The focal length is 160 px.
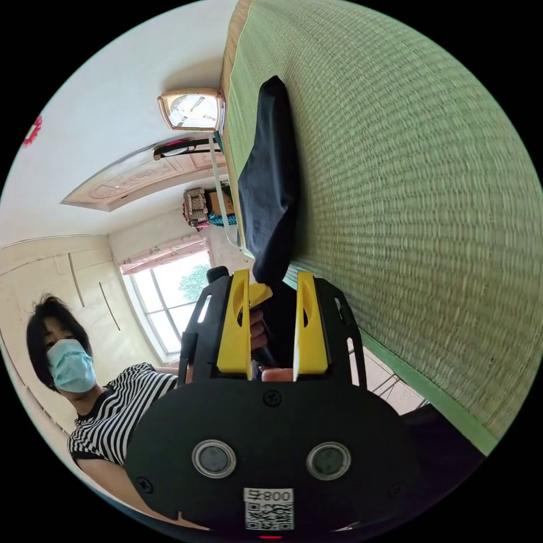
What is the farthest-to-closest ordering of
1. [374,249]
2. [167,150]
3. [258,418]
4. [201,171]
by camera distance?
[201,171] → [167,150] → [374,249] → [258,418]

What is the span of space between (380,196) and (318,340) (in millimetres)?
98

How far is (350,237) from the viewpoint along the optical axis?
12.4cm

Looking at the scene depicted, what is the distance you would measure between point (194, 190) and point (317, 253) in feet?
8.082

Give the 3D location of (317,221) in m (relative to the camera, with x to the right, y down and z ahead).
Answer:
(0.050, -0.062, 0.169)

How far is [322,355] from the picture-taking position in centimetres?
6.5

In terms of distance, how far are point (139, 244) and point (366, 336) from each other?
374.7 cm

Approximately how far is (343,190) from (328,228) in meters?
0.042

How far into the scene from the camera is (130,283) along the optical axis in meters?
2.738

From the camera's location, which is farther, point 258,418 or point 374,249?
point 374,249

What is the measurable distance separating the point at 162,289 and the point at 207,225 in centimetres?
199.7

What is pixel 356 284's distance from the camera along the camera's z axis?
0.127m

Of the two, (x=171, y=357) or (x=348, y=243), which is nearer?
(x=348, y=243)

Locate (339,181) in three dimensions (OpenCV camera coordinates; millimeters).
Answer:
(58, -83, 119)

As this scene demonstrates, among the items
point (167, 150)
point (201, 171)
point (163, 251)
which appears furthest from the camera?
point (163, 251)

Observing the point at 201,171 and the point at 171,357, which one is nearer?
the point at 201,171

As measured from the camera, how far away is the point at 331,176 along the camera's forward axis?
126mm

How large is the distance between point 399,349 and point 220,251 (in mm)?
3221

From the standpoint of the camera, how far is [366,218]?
101mm

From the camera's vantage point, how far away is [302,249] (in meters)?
0.220

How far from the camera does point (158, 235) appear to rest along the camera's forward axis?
2.591 meters

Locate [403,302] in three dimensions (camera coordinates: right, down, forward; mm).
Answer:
(83, 16, 81)

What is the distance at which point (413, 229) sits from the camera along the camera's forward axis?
6.7 centimetres
